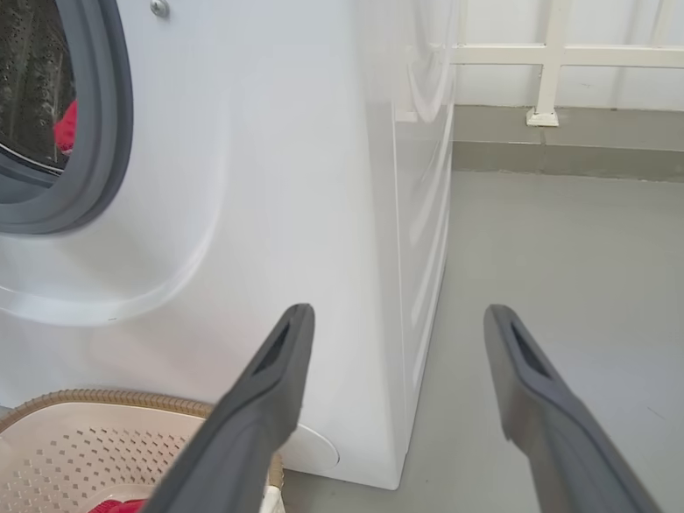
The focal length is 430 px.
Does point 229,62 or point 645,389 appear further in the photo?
point 645,389

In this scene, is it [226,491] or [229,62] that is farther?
[229,62]

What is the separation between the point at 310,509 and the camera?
1.471 ft

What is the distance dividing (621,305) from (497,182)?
1.444 ft

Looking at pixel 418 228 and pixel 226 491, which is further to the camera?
pixel 418 228

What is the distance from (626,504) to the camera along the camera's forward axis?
0.055 metres

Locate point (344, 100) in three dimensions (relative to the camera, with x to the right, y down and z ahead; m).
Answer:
(0.001, -0.070, 0.199)

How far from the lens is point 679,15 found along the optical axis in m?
0.908

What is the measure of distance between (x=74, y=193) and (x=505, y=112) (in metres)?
1.070

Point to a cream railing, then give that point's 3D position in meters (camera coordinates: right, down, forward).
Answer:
[657,56], at (0.690, -0.443, 0.891)

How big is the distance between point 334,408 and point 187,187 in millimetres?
206

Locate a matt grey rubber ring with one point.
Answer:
(109, 134)

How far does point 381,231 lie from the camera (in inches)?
9.93

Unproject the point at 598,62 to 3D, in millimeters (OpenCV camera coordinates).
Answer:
(577, -440, 935)

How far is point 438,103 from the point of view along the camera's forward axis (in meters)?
0.440

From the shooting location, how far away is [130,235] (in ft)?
1.077

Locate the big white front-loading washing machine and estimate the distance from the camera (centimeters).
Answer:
(315, 196), 23.5 centimeters

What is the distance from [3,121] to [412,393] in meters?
0.596

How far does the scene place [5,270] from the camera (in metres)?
0.405

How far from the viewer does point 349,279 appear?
264mm
